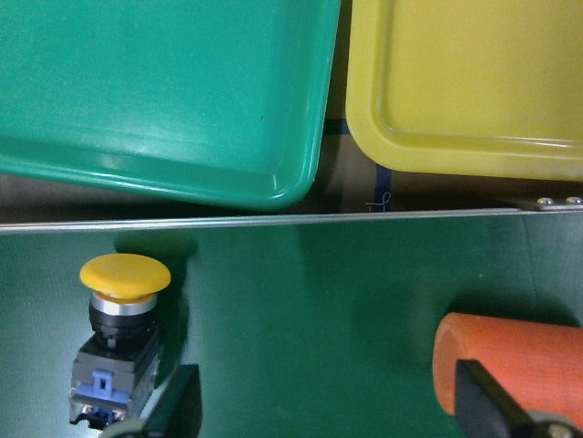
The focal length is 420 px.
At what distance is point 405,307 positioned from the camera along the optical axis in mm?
213

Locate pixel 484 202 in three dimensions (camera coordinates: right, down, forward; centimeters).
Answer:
(11.8, -1.0, 26.1)

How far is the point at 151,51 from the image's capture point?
262mm

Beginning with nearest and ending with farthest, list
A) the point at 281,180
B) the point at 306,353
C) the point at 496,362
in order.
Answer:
the point at 496,362 < the point at 306,353 < the point at 281,180

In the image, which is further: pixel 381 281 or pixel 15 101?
pixel 15 101

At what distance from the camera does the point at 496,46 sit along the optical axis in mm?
257

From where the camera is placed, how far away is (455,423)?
220 millimetres

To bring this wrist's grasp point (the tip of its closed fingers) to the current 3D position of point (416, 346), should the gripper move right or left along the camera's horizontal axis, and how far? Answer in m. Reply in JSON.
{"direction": "right", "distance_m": 0.051}

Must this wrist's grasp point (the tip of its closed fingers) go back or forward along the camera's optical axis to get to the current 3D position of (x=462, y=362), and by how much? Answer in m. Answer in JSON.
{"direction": "back", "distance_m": 0.021}

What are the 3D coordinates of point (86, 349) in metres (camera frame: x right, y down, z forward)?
(-0.095, 0.060, 0.194)

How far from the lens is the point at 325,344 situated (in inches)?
8.47

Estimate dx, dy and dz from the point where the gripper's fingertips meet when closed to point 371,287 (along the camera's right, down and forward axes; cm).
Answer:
(2.7, -2.3, 5.1)

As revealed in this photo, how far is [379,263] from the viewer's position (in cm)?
21.0

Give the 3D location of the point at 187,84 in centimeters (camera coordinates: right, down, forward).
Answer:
(-6.6, -8.4, 26.4)

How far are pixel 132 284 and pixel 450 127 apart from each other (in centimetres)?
20.4

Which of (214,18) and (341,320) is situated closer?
(341,320)

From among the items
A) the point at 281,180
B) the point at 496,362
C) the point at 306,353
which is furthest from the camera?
the point at 281,180

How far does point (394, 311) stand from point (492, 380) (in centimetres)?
8.7

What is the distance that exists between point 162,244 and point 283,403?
0.337 feet

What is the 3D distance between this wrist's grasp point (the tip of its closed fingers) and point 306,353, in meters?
0.057

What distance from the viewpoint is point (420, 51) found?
258 mm

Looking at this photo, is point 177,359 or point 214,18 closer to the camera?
point 177,359

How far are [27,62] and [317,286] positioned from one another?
22.8 centimetres

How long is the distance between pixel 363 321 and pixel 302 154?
9.9 cm

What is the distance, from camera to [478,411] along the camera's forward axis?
0.126m

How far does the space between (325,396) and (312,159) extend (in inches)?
5.05

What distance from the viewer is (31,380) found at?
220 mm
